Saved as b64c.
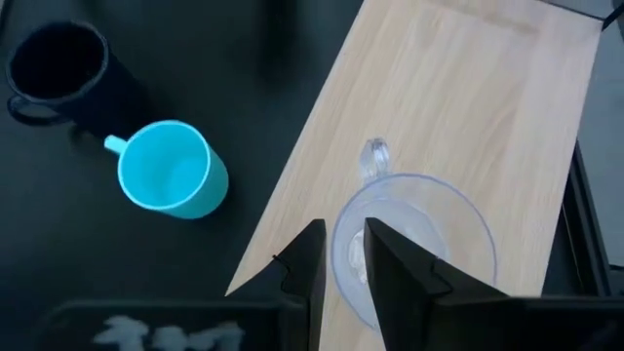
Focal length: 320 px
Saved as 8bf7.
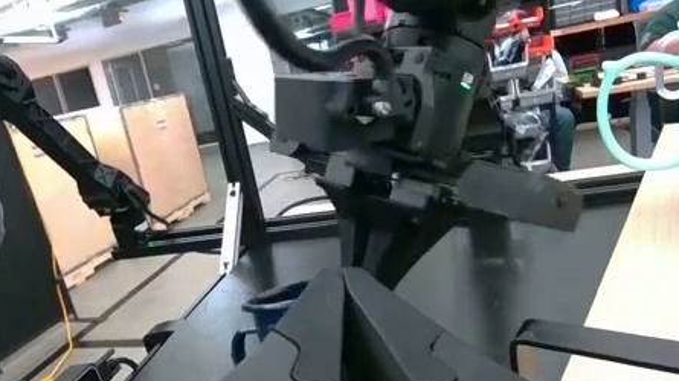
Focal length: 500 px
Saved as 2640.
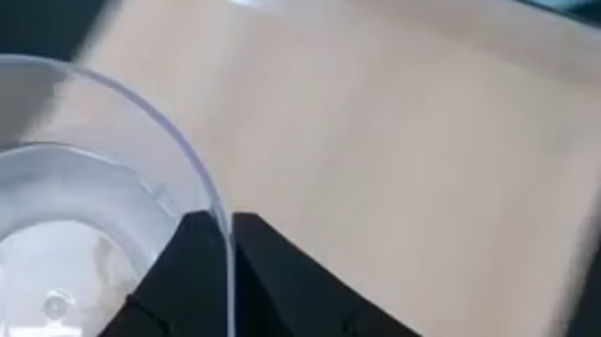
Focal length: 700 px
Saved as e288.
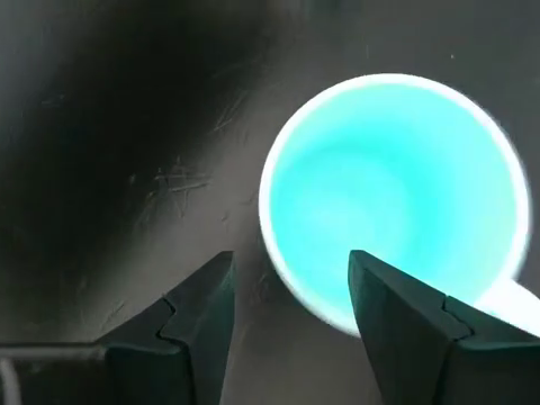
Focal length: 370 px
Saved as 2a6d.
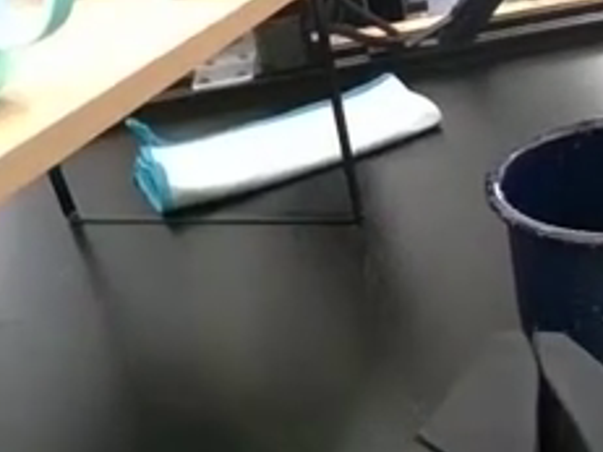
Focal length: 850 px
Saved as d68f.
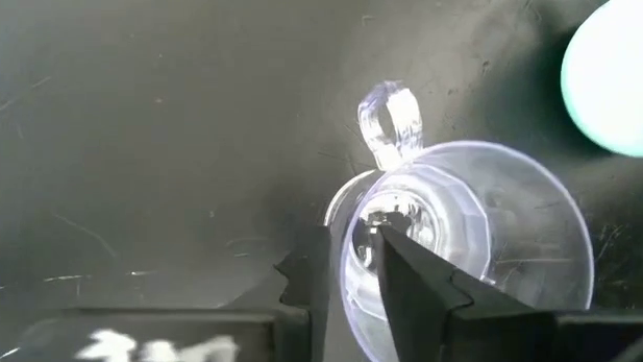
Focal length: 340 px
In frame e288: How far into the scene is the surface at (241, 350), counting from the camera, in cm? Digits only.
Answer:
19.8
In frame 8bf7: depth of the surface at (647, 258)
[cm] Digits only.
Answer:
22.5
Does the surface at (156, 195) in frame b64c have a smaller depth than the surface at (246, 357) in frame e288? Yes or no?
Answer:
no
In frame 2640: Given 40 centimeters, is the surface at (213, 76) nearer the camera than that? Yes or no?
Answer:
yes
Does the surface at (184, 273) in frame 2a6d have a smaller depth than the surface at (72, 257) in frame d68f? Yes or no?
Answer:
no
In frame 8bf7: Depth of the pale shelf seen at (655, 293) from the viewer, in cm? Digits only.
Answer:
19.8
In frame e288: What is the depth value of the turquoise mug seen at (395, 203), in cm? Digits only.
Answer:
19.8
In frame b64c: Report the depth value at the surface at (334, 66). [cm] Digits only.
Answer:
26.9
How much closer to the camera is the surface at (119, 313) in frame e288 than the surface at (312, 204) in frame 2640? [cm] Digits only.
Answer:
6.4
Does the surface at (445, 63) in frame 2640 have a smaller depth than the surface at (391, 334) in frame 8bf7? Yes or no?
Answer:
no
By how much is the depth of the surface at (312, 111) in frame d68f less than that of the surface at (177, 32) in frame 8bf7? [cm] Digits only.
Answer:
434.8
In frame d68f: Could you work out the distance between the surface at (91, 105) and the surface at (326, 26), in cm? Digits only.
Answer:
12.6
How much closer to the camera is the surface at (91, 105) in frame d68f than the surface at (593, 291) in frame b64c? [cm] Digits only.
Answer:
17.2
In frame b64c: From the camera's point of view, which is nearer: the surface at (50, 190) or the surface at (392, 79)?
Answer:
surface at (392, 79)
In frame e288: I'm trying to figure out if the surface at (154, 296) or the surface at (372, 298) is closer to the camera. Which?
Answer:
surface at (372, 298)
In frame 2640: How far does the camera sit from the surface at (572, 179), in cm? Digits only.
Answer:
26.9
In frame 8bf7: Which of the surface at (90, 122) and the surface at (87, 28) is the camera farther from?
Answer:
surface at (87, 28)
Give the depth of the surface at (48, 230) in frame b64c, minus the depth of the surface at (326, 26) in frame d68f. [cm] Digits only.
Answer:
18.4
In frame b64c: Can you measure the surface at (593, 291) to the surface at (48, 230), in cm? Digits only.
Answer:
61.5
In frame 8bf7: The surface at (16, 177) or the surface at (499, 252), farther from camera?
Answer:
surface at (16, 177)
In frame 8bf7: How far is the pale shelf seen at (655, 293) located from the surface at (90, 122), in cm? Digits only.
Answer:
357.4
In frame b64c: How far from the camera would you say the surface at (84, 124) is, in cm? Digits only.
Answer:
36.4
